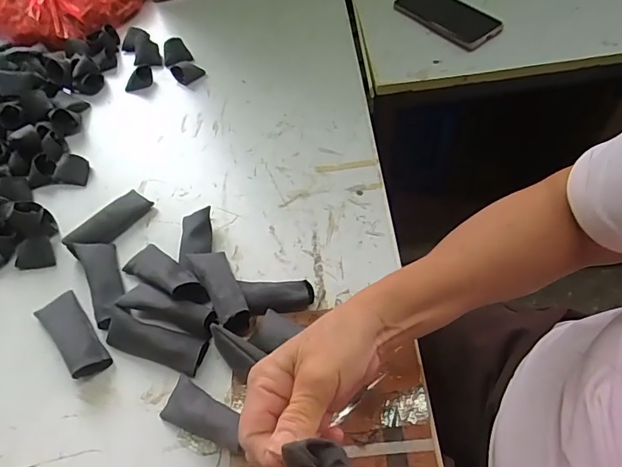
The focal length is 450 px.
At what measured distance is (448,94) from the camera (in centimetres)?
67.9

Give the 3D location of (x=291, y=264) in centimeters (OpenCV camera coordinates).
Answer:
(-2.2, 3.5, 51.2)

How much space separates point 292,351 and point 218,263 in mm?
239

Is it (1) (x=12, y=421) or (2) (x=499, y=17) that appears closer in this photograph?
(1) (x=12, y=421)

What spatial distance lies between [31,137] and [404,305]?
551mm

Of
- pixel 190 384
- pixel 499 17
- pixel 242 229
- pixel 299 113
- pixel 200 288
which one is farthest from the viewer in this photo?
pixel 499 17

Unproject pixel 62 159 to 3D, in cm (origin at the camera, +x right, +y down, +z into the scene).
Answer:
(-32.8, -9.7, 61.1)

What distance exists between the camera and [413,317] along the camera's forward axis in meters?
0.32

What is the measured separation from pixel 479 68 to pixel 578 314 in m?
0.36

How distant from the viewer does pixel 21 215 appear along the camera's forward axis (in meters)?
0.53

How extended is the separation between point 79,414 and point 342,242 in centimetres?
32.0

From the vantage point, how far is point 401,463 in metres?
0.38

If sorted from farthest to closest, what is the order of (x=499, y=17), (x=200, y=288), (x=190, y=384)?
(x=499, y=17)
(x=200, y=288)
(x=190, y=384)

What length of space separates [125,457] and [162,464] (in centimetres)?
3.7

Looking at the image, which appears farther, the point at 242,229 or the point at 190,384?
the point at 242,229

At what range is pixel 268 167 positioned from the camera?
595mm

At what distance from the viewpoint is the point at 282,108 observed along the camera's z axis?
0.64 meters

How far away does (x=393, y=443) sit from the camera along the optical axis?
388 mm

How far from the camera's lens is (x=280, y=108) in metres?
0.65

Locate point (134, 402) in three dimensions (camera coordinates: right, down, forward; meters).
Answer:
(-0.172, 0.165, 0.443)

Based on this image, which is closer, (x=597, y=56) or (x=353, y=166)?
(x=353, y=166)

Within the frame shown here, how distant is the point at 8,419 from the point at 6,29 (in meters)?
0.62

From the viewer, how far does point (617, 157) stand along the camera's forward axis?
31.6 cm
